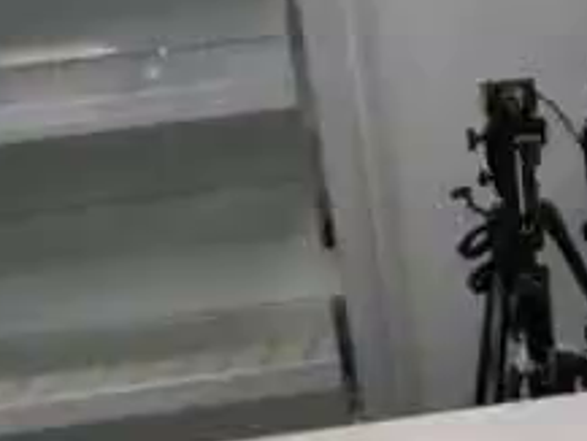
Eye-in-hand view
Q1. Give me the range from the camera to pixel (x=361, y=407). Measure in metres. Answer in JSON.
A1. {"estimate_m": 1.09}

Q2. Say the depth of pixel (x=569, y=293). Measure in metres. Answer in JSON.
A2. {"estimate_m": 1.50}

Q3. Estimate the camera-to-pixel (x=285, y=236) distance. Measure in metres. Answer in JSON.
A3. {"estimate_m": 1.59}

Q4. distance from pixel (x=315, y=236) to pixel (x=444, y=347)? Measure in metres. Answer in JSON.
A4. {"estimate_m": 0.35}

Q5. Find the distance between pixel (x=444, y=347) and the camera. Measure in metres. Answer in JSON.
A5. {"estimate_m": 1.71}

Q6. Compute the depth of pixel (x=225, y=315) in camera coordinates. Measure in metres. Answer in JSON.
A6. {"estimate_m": 1.55}

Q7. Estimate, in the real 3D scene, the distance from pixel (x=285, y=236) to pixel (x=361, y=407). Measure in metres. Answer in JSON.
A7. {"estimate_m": 0.54}

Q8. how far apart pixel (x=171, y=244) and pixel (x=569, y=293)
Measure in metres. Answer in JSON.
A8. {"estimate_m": 0.68}

